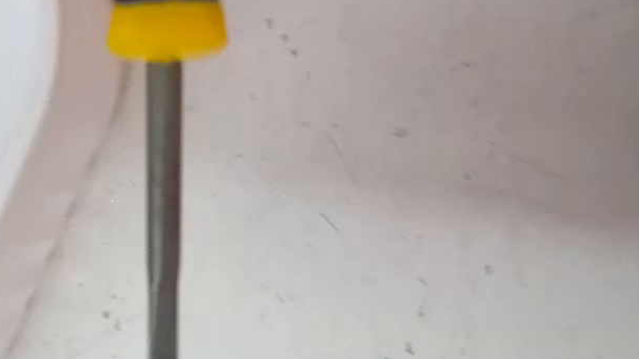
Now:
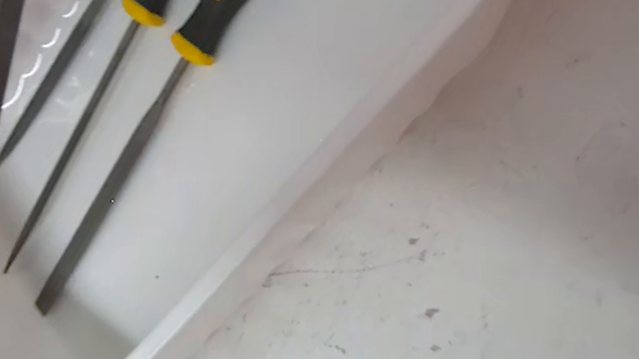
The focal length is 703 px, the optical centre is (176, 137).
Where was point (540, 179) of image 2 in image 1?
[191, 224]
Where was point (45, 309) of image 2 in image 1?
out of view
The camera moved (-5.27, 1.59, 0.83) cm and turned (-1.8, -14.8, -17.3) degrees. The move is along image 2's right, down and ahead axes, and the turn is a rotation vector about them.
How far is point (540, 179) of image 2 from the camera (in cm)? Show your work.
Same point in image 1: (191, 224)
Lens distortion: small
With the camera's turn undone = (191, 224) rotated by (1.8, 14.8, 17.3) degrees = (350, 233)
Parallax in x = 350 - 540 = -190 px
Pixels from centre = 350 - 176 = 174 px
Depth = (focal length * move right - pixels from centre * move ahead) / parallax = (703 * (-5.27) - 174 * 0.83) / (-190) = (-3704.81 - 144.42) / (-190) = -3849.23 / (-190) = 20.3 cm
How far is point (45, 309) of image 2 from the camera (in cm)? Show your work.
Same point in image 1: out of view, so can't triangulate
Estimated depth ≈ 29.4 cm
